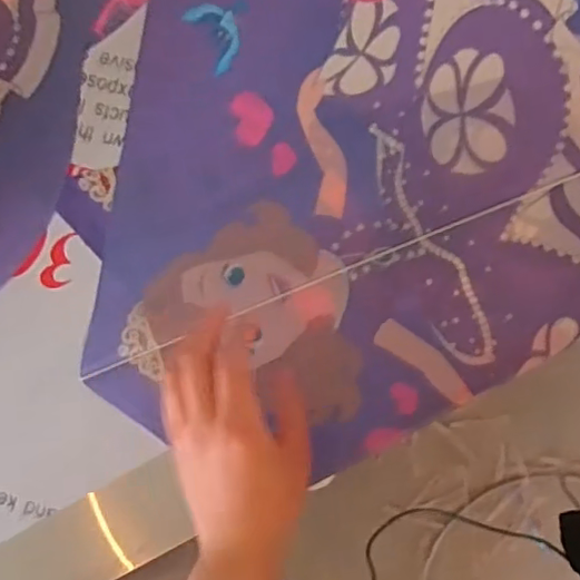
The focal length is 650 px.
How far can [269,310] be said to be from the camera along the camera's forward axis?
0.46 meters

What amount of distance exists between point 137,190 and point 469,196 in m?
0.24

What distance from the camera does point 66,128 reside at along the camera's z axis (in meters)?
0.50

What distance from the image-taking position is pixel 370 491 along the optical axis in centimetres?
85.8

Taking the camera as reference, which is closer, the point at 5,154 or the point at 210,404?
the point at 210,404

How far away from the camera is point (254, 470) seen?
36.6 cm

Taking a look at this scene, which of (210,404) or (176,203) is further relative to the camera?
(176,203)

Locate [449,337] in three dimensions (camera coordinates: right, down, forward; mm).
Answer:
(112, 34, 439)

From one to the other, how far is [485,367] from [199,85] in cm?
28.6

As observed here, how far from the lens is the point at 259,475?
366 millimetres

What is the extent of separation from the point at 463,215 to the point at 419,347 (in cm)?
9.7

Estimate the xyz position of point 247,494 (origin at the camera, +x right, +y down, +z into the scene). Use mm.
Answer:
(-22, 115, 363)

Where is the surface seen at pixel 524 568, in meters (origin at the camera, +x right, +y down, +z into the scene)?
(0.314, 0.372, 0.820)

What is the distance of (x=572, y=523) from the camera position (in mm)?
474

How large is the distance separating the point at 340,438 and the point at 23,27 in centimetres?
38.2

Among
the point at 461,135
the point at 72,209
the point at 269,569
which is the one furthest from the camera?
the point at 72,209

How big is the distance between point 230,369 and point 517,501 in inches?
24.39

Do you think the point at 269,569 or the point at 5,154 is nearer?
the point at 269,569

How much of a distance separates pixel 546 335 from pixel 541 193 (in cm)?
9.8

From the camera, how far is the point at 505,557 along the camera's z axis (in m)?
0.83

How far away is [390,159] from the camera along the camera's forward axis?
17.90 inches

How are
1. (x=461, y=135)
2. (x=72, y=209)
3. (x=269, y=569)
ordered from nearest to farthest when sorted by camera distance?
1. (x=269, y=569)
2. (x=461, y=135)
3. (x=72, y=209)

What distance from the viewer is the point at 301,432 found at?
387 millimetres
